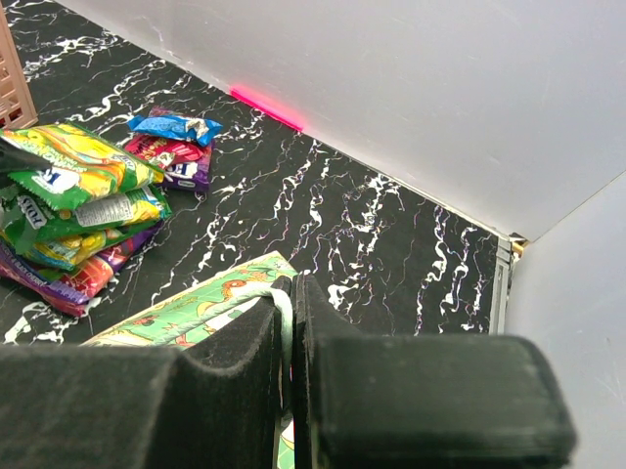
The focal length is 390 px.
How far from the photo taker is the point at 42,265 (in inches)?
16.09

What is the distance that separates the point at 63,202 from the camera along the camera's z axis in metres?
0.327

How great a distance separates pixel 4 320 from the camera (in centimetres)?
39.5

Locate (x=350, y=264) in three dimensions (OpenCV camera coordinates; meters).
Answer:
(0.055, 0.039, 0.575)

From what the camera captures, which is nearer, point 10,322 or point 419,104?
point 10,322

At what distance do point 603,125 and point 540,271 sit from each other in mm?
241

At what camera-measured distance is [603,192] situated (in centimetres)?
60.6

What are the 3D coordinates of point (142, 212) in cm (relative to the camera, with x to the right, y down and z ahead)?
(-19.4, -2.9, 43.4)

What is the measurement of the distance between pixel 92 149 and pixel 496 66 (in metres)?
0.555

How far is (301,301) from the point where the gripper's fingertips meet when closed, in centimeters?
3.6

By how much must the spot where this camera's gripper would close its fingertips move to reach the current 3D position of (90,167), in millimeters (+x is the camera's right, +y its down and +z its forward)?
(-213, -87, 228)

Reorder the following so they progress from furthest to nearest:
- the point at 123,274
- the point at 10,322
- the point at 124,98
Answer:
the point at 124,98 > the point at 123,274 > the point at 10,322

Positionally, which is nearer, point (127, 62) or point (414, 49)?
point (414, 49)

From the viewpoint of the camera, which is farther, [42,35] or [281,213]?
[42,35]

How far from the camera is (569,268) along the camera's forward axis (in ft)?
1.884

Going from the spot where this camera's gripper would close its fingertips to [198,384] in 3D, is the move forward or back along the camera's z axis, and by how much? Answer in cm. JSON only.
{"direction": "back", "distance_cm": 10.5}

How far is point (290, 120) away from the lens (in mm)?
730

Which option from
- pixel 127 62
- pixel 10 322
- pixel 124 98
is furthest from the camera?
pixel 127 62

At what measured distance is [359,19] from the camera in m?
0.589

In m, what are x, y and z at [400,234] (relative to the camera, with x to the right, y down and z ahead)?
(0.144, -0.005, 0.641)

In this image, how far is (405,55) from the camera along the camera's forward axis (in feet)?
1.968

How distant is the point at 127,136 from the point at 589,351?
69.2 centimetres

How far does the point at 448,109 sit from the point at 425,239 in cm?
21.8

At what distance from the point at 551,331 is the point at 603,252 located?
0.431ft

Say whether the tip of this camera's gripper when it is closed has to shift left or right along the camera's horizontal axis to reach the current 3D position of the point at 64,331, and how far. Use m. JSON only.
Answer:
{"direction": "left", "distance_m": 0.258}

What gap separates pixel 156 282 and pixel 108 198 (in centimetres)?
11.6

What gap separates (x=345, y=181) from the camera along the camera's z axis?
68.1 cm
